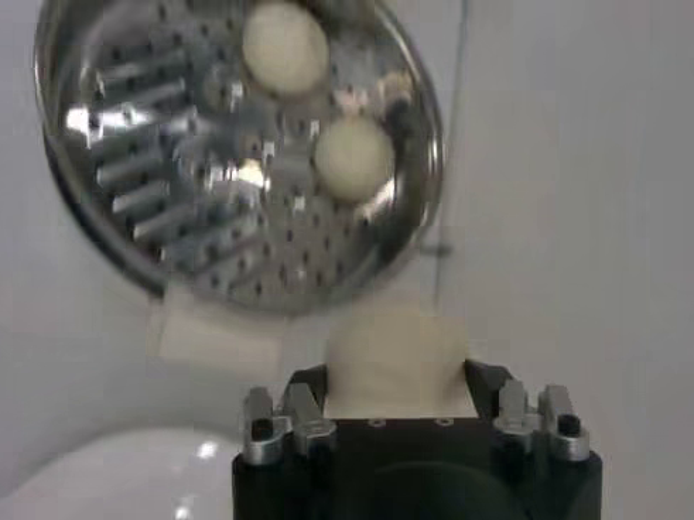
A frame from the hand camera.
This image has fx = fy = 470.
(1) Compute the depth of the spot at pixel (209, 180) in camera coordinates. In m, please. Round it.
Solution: 0.39m
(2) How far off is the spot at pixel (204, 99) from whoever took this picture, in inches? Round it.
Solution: 16in
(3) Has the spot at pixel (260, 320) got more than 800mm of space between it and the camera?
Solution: No
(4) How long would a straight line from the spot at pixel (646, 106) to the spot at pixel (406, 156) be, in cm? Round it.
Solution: 25cm
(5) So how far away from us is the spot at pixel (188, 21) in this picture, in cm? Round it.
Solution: 40cm
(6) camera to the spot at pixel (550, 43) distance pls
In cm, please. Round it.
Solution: 58cm
